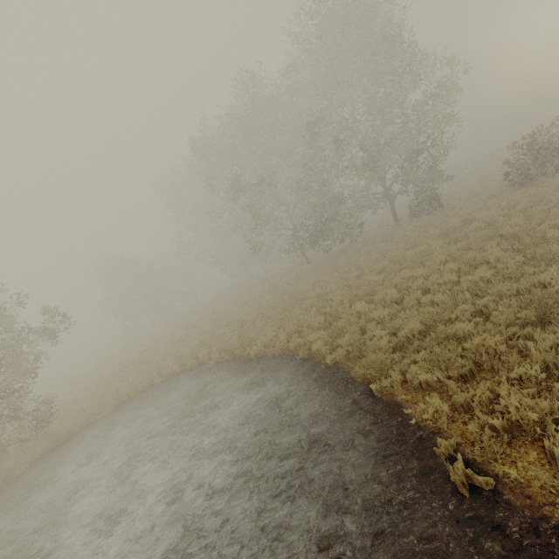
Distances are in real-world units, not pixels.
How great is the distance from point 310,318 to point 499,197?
14331 millimetres

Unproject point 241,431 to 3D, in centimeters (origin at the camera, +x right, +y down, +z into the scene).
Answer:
(-105, 421, 771)

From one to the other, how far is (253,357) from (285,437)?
535 centimetres

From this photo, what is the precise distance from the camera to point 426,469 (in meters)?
4.38

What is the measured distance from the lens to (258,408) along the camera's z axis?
8.39 meters

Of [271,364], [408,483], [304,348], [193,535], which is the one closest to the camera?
[408,483]

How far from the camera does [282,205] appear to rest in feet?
83.9

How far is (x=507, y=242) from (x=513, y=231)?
2.72 feet

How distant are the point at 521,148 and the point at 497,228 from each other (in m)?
8.52

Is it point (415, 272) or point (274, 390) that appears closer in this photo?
point (274, 390)

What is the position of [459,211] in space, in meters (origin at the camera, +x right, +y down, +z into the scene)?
(11.02, -4.14, 17.08)

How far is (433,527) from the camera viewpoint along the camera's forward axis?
367 centimetres

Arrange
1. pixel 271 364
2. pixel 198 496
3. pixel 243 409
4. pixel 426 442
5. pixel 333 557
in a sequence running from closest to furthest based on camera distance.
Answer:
pixel 333 557
pixel 426 442
pixel 198 496
pixel 243 409
pixel 271 364

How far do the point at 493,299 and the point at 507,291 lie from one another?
357mm

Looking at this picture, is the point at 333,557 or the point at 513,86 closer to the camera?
the point at 333,557

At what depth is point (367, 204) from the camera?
2600 cm

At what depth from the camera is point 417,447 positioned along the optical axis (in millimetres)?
4785

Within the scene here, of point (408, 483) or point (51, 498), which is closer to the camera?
point (408, 483)

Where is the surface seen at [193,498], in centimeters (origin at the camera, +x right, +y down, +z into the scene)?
(-193, 491, 628)
